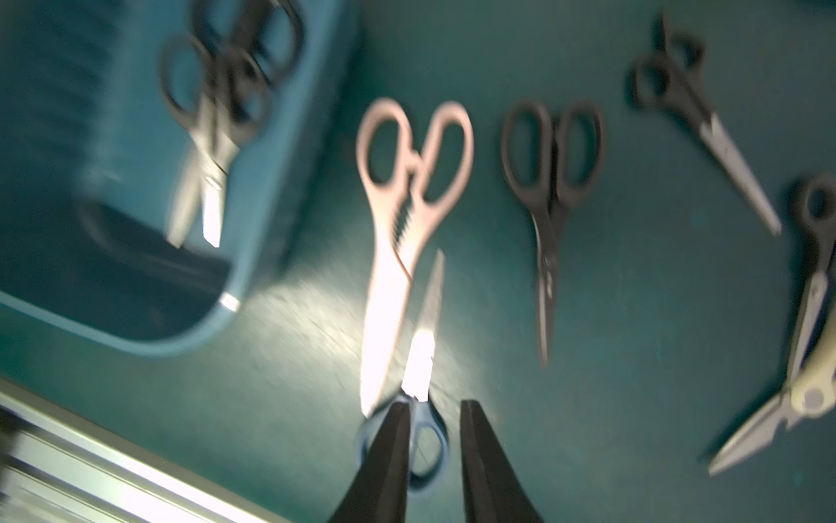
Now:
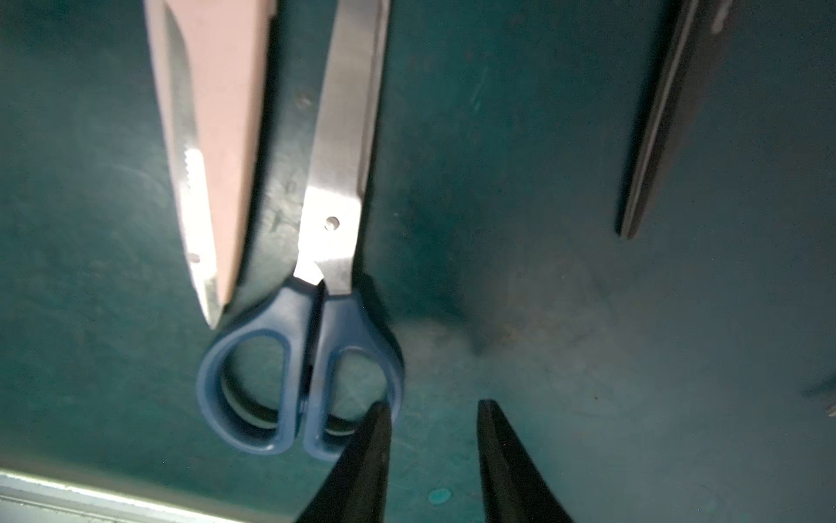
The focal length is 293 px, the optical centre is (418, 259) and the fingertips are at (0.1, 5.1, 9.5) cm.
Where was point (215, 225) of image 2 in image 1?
[377, 371]
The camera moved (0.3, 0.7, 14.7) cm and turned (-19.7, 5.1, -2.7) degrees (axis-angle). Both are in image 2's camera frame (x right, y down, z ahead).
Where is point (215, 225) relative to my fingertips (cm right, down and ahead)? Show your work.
In image 1: (377, 371)
Lens distortion: small
With the camera's turn undone = (377, 371) rotated by (19.7, -5.1, 2.7) degrees = (351, 264)
Shift in x = 351 - 215 = 136 px
Pixels from centre = 351 - 418 = -67 px
Depth = (focal length × move right - pixels from centre × move ahead) / shift = (293 × 0.3 - (-67) × 14.7) / 136 = (87.9 - (-984.9)) / 136 = 1072.8 / 136 = 7.9 cm
Right of the camera = (x - centre x) × depth / focal length = (215 - 418) × 7.9 / 293 = -5.5 cm
Down from the camera = (y - centre y) × depth / focal length = (225 - 259) × 7.9 / 293 = -0.9 cm
Offset = (right, down, depth) - fingertips = (-5.5, -0.9, 7.9) - (0.1, 5.1, 9.5) = (-5.6, -6.0, -1.6) cm
Between the fingers? no
